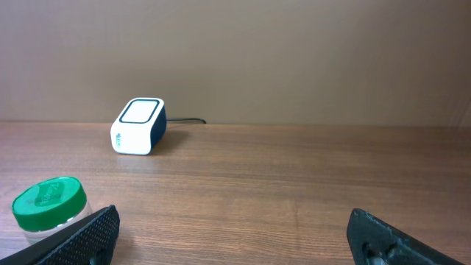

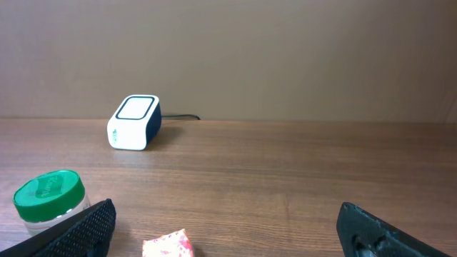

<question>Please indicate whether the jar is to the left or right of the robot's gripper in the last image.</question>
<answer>left</answer>
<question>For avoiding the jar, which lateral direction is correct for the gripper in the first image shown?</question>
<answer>right</answer>
